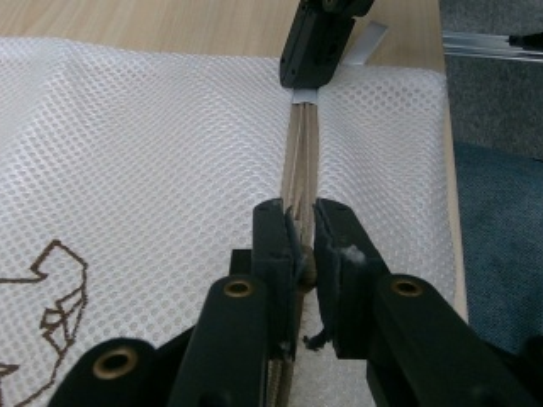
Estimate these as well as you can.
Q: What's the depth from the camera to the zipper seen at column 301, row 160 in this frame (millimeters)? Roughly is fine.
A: The depth is 174 mm.
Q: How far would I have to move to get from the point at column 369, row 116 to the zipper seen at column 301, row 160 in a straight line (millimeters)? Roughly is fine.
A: They're about 44 mm apart.
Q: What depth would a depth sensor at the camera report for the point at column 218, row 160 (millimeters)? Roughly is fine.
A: I'd estimate 177 mm.
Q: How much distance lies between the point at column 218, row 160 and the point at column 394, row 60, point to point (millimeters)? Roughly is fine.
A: They're about 120 mm apart.
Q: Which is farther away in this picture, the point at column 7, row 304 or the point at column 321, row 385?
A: The point at column 7, row 304 is farther.
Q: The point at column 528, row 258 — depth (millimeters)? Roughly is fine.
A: It's roughly 200 mm from the lens.
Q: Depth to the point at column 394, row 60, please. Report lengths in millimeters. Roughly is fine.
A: 212 mm or so.
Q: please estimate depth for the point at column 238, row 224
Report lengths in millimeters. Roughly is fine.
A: Looks like 163 mm.
